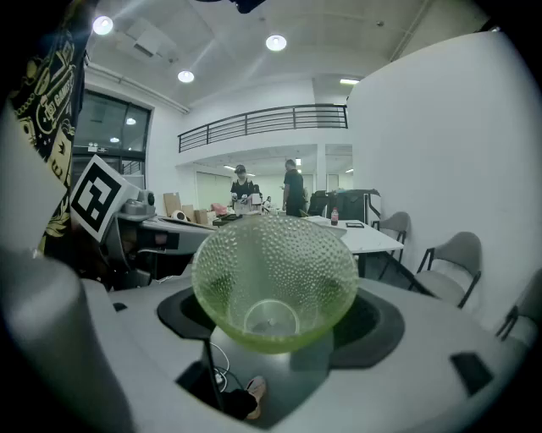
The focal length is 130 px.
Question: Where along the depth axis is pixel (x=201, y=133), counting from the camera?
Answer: 401.5 cm or so.

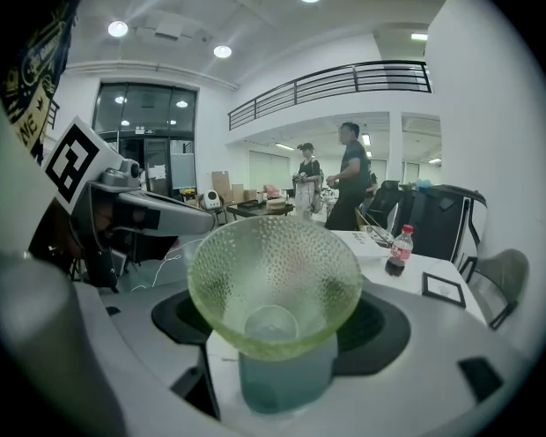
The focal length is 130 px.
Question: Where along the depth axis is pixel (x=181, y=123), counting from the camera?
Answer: 372.6 cm or so.

